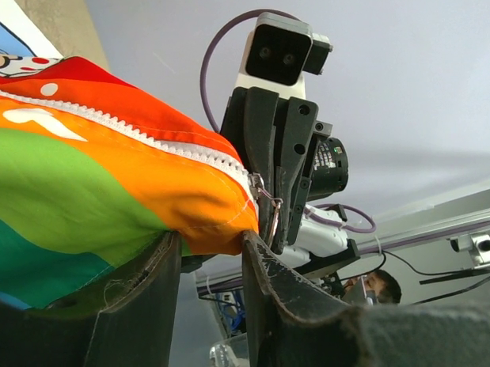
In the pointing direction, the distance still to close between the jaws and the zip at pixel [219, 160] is 0.8 inches.
